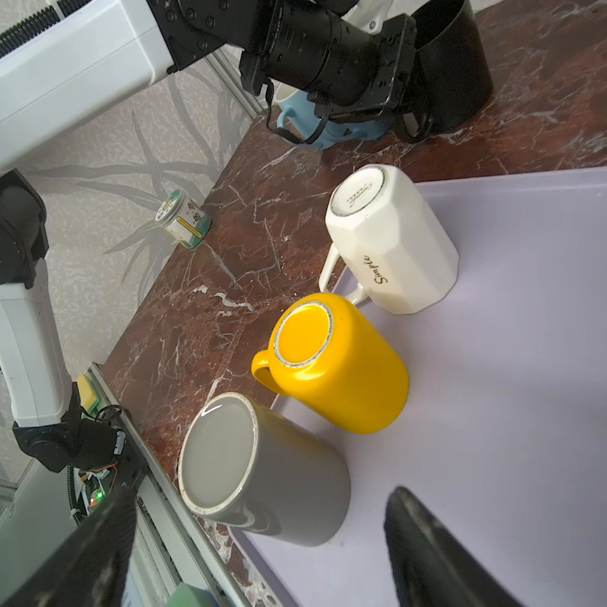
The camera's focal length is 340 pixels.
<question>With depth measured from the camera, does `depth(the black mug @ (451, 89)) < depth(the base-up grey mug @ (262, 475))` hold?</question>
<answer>no</answer>
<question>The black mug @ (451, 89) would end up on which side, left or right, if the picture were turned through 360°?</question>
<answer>right</answer>
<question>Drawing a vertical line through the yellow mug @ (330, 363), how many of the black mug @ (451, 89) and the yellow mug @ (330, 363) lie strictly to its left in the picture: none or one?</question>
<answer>none</answer>
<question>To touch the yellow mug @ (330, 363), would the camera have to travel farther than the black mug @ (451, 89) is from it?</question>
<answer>no</answer>
